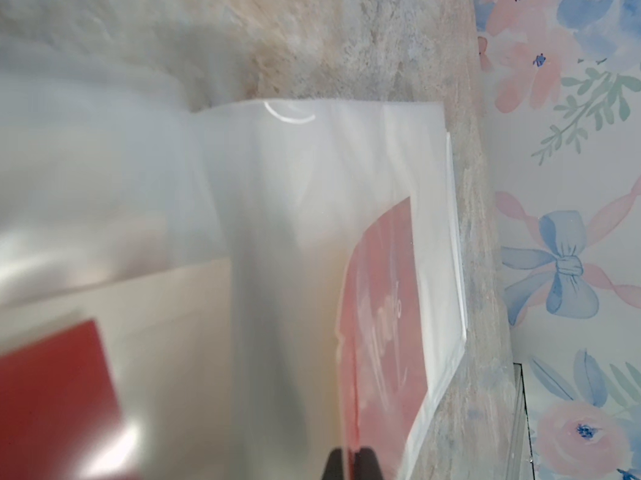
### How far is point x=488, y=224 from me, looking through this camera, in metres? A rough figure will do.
It's 0.43m away.

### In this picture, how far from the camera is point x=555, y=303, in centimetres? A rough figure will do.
Close to 53cm.

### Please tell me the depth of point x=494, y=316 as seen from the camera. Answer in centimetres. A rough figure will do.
Its depth is about 43cm.

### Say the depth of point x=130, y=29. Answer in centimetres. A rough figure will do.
Roughly 9cm from the viewpoint.

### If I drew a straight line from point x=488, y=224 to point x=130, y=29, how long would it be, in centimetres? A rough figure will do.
~40cm

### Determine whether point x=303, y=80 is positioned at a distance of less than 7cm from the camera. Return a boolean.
False

